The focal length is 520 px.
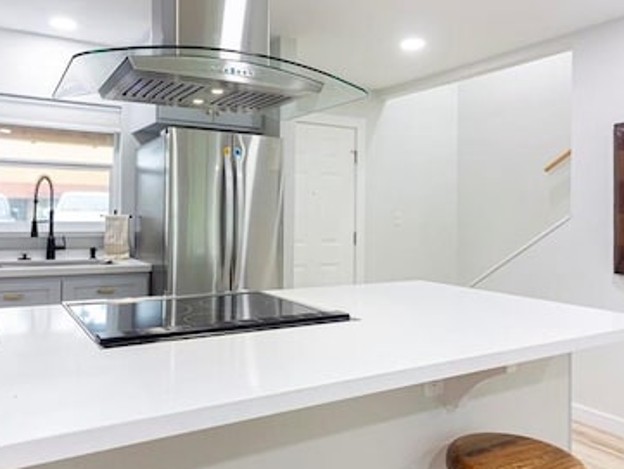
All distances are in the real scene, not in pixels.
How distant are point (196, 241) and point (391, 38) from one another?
190 cm

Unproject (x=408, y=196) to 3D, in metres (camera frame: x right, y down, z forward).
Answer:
(0.93, -0.37, 5.19)

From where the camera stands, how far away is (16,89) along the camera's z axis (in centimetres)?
342

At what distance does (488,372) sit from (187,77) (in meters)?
1.23

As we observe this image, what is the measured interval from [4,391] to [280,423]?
665mm

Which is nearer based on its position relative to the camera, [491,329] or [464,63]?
[491,329]

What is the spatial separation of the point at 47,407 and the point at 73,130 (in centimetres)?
336

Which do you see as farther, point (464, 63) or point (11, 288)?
point (464, 63)

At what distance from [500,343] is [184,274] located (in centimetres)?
219

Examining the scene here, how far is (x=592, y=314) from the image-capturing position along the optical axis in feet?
5.64

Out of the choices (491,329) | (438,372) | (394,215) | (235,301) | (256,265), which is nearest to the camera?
(438,372)

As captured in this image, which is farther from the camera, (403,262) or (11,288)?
(403,262)

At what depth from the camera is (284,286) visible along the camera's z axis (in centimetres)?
379

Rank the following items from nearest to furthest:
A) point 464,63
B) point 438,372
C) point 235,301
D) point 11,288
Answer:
point 438,372
point 235,301
point 11,288
point 464,63

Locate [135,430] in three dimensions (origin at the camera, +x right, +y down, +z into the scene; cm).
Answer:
(-26, 29, 77)

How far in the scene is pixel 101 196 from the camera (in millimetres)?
3871

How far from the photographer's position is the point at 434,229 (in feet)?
17.6

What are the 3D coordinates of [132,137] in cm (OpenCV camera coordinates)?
(-135, -72, 382)

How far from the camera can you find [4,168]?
3.52m

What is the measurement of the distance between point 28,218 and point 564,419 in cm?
342

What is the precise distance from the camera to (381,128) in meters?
5.03

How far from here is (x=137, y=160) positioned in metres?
3.76

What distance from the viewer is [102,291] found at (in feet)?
10.4
